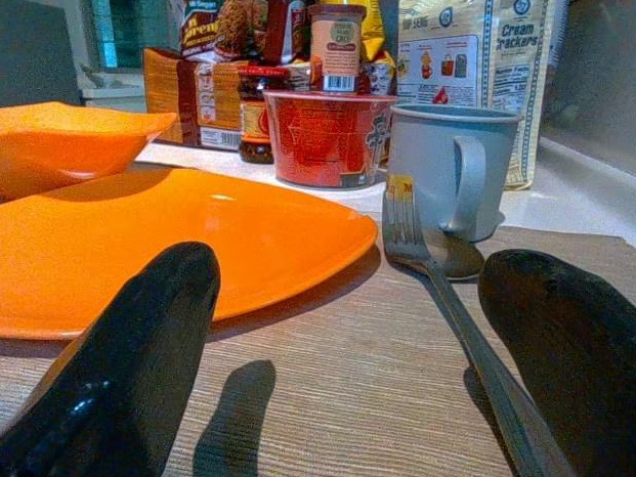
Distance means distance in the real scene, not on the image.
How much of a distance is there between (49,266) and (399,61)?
1.236 feet

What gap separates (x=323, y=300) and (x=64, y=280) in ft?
0.392

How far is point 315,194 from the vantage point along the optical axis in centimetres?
36.6

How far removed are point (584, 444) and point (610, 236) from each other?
25.7cm

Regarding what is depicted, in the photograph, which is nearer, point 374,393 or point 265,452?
point 265,452

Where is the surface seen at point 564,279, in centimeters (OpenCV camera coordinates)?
(4.5, 0.8, 7.5)

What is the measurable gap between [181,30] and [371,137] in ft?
1.023

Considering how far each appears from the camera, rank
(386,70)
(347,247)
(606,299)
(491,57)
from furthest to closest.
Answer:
1. (386,70)
2. (491,57)
3. (347,247)
4. (606,299)

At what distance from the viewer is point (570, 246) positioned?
0.848 ft

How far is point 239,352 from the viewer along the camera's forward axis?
14.8 centimetres

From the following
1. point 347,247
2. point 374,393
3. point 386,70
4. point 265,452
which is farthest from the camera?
point 386,70

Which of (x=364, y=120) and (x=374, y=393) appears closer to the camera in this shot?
(x=374, y=393)

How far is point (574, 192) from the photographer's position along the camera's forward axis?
0.379m

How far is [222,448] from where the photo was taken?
112 millimetres

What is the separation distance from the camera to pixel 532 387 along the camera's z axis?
0.276 ft

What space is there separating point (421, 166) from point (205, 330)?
190 millimetres

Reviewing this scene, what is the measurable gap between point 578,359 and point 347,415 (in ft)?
0.240

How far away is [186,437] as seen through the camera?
115mm

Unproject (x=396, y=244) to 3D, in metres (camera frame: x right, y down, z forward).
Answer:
(0.043, 0.003, 0.226)

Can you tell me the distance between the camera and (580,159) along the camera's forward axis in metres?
0.400

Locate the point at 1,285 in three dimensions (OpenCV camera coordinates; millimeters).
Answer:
(-138, 20, 181)

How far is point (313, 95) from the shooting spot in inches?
13.33

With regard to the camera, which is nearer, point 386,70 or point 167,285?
point 167,285
